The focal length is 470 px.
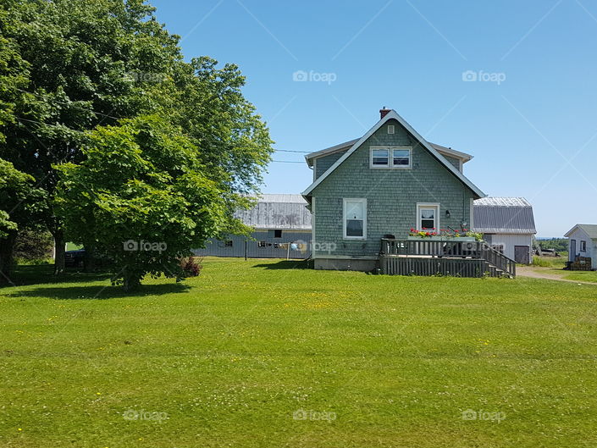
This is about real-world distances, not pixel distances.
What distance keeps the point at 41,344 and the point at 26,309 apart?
5105 mm

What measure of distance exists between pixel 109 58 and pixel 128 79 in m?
1.44

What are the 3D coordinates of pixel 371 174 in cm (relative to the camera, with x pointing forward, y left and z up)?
(2521, -388, 265)

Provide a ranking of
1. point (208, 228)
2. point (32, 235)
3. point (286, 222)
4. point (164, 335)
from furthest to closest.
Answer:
point (286, 222) → point (32, 235) → point (208, 228) → point (164, 335)

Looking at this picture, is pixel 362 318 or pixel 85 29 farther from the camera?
pixel 85 29

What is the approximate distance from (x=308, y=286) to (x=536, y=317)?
8.48m

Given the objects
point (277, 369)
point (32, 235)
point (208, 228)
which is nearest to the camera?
point (277, 369)

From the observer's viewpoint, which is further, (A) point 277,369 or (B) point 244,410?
(A) point 277,369

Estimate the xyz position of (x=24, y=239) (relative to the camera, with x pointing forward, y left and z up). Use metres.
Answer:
(39.43, 22.72, -1.27)

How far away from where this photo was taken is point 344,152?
2762cm

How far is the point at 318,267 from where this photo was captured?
25230 millimetres

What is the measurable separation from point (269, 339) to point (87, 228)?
1056cm

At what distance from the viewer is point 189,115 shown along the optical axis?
99.4ft

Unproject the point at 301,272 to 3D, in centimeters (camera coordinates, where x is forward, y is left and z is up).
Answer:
(2376, -13, -242)

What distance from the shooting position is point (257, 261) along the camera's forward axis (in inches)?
1515

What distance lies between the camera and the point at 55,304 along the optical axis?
1442cm

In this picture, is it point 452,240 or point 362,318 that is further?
point 452,240

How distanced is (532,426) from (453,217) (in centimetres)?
2011

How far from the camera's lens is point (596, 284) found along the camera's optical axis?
2179cm

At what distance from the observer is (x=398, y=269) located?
887 inches

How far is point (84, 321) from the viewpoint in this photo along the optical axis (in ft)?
37.9

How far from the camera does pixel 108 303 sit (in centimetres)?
1454

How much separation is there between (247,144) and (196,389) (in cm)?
2834
